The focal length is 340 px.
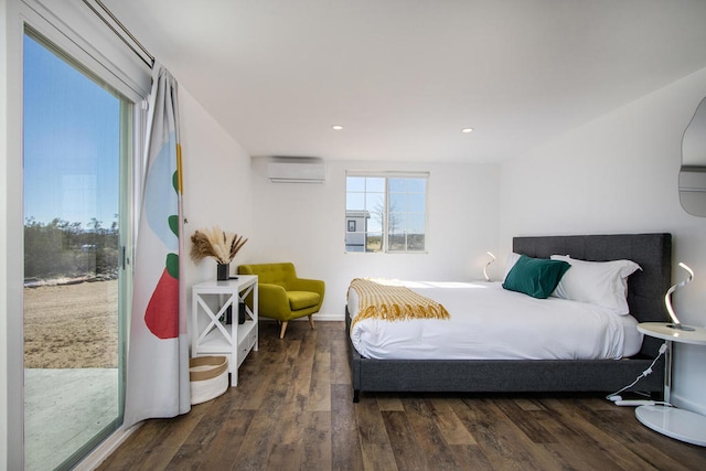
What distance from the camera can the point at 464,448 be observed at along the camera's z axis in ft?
6.22

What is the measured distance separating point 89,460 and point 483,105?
3.54 metres

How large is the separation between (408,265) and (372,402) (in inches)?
112

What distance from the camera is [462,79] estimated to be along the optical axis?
249 cm

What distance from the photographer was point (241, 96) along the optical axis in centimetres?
282

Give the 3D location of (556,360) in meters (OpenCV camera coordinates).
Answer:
(1.47, 0.90, 2.48)

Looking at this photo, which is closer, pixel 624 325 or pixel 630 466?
pixel 630 466

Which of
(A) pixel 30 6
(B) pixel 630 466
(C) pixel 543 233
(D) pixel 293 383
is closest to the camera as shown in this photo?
(A) pixel 30 6

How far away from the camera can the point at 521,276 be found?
11.1 feet

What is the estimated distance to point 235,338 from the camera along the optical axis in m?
2.70

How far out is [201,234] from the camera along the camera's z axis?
9.47 feet

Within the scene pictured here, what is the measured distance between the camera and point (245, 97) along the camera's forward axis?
2.84 meters

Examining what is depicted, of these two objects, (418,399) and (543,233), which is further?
(543,233)

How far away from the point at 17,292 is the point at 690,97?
158 inches

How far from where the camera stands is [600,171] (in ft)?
10.3

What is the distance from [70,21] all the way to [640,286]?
397cm

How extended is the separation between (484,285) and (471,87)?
2.29 meters

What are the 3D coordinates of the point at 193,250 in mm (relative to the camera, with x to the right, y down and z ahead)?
(-1324, 128, 2844)

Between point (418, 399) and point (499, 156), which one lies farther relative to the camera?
point (499, 156)

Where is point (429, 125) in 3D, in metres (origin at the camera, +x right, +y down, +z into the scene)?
(0.77, -1.12, 3.46)

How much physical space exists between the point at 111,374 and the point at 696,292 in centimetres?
380

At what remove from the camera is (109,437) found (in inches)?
74.9

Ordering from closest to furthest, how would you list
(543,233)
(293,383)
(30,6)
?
(30,6) → (293,383) → (543,233)
